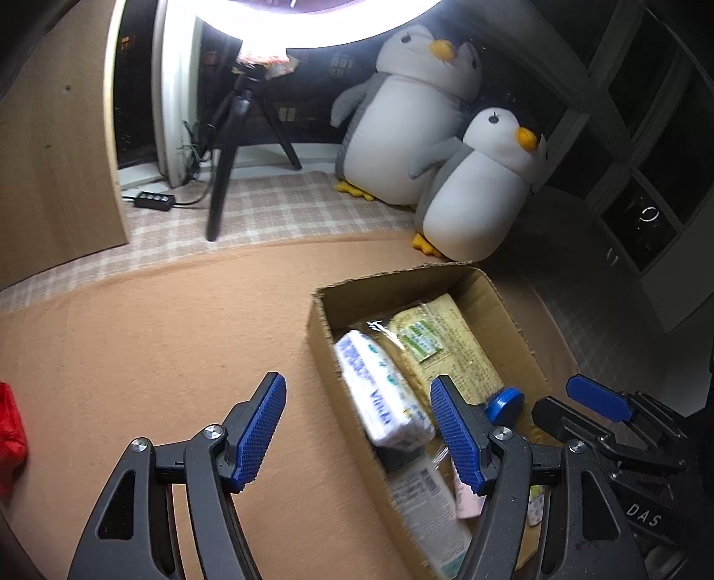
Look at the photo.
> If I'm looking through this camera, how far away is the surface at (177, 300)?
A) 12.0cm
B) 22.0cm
B
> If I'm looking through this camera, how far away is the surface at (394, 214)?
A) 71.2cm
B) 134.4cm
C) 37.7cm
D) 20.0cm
C
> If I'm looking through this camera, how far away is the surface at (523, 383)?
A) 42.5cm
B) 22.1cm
B
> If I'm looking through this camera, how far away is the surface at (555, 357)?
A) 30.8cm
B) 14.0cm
A
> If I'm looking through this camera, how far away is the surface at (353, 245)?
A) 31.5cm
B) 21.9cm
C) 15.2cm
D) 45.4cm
A
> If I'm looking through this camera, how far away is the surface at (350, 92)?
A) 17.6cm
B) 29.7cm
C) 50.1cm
B
